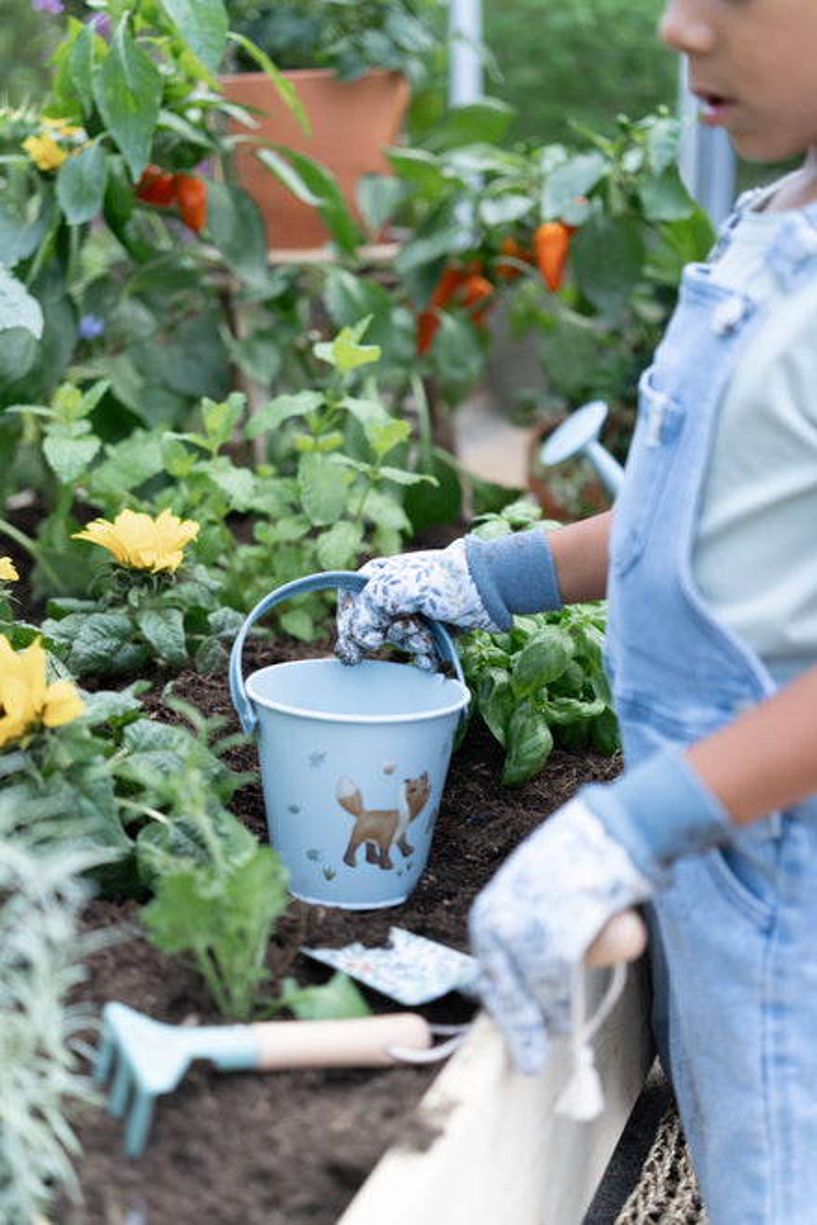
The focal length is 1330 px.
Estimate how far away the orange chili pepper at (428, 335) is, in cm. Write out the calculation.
Edge pixels: (428, 309), (425, 353)
True span ≈ 7.8 cm
Span in the image = √((428 − 425)² + (353 − 309)²) = 44 px
Distance = focal length × true span / span in the image = 1330 × 7.8 / 44 = 235.8 cm
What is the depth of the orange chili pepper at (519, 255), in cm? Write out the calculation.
Edge pixels: (511, 237), (511, 281)
True span ≈ 7.7 cm
Span in the image = 281 − 237 = 44 px
Distance = focal length × true span / span in the image = 1330 × 7.7 / 44 = 232.8 cm
